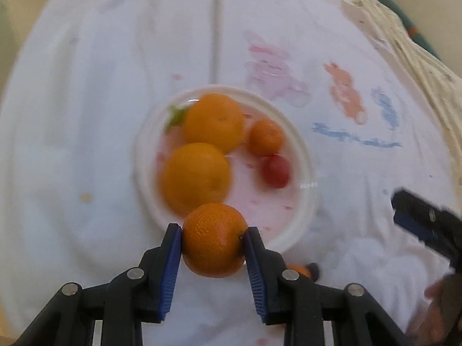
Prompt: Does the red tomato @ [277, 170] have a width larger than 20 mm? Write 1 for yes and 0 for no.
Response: 1

